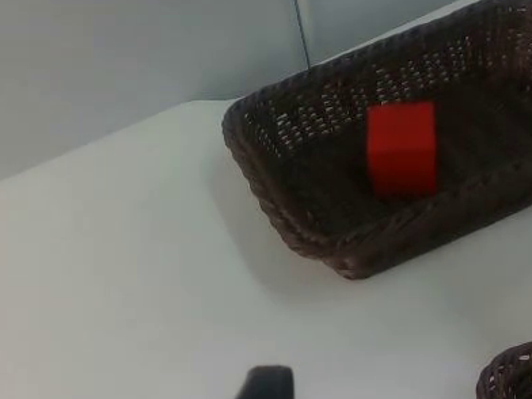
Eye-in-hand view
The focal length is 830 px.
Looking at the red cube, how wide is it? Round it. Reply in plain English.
About 2 inches, judging by the image.

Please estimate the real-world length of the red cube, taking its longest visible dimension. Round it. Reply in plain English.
Around 3 inches, longest side.

